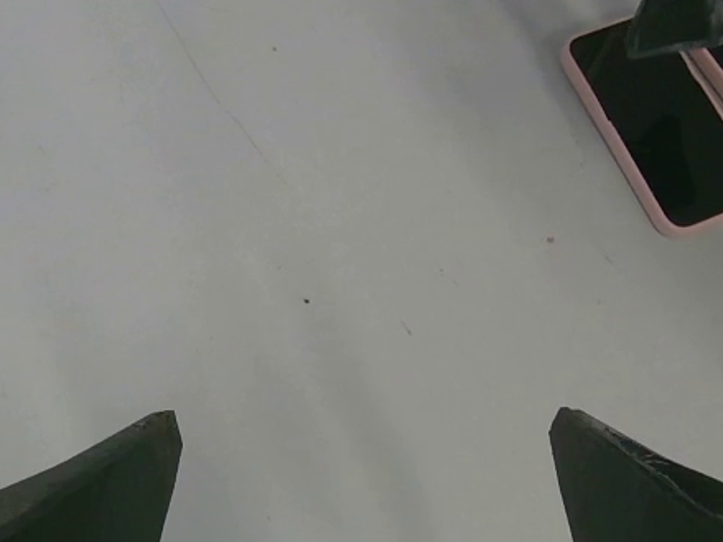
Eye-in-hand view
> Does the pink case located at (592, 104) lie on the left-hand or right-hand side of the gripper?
Right.
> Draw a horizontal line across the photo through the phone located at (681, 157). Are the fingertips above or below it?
Below.
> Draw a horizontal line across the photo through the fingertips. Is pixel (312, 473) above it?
No.
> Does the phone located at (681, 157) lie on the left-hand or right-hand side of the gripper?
Right.
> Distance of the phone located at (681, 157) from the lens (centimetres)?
40.2 cm.
